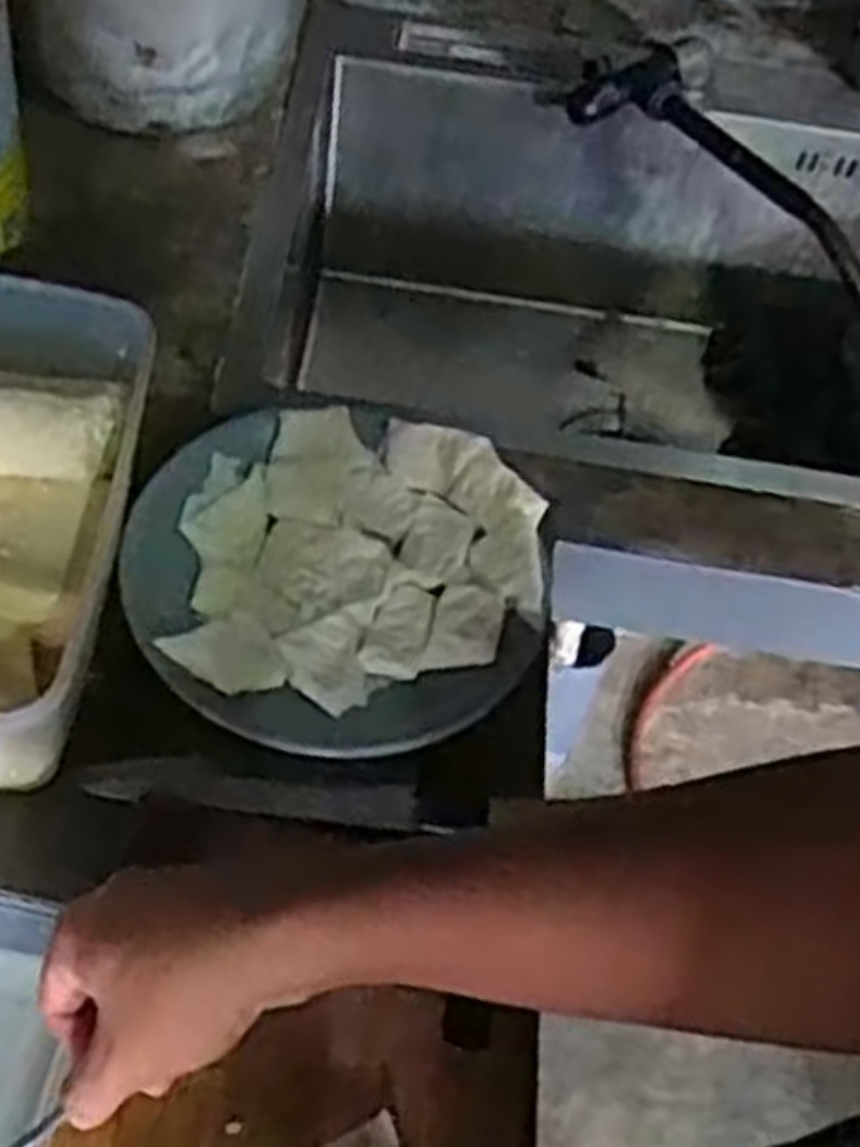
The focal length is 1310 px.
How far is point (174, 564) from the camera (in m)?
0.67
